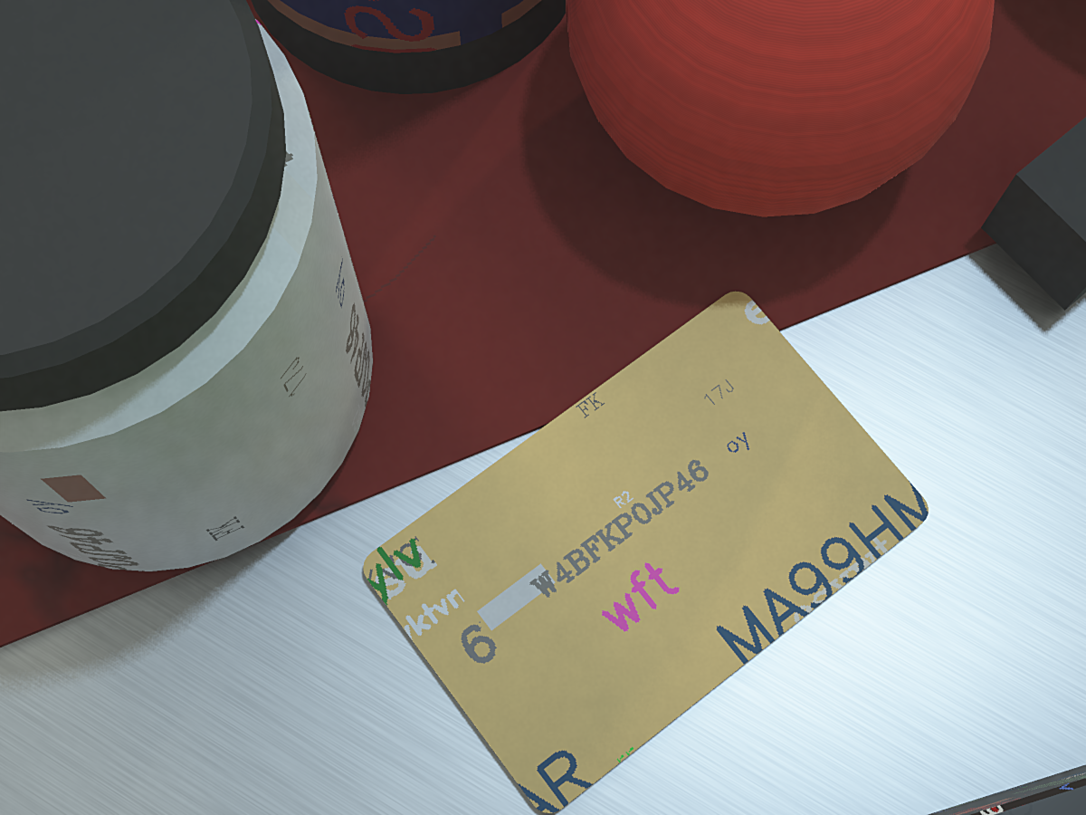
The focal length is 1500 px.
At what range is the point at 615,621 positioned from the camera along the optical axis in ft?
0.839

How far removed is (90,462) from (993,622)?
15.4 cm

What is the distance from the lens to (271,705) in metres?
0.253

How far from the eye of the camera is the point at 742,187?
24.5 centimetres

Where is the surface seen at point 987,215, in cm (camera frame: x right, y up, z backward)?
(8.3, 3.6, -28.1)

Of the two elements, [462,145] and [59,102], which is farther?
[462,145]

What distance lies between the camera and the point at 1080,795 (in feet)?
0.599

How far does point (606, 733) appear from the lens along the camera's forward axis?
250 millimetres

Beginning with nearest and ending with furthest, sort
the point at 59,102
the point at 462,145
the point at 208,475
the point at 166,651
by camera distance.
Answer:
the point at 59,102
the point at 208,475
the point at 166,651
the point at 462,145

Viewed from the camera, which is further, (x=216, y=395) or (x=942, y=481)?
(x=942, y=481)

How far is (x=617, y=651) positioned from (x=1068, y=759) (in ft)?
0.254

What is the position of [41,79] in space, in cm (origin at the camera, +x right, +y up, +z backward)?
(-6.0, 3.9, -17.9)

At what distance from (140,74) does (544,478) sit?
11.0 centimetres

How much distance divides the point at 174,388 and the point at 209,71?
0.128ft

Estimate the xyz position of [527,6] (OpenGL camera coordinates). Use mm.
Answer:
(-3, 74, -275)

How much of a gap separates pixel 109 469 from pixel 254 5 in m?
0.127

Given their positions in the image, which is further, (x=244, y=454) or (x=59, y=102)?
(x=244, y=454)

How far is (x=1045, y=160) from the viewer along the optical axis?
0.854 ft

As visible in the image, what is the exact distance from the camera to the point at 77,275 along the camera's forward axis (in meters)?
0.171

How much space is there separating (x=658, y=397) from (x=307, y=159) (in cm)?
9.3

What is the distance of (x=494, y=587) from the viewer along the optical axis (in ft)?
0.845

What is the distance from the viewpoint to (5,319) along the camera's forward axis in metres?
0.170

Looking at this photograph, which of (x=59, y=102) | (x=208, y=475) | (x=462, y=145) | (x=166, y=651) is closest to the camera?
(x=59, y=102)
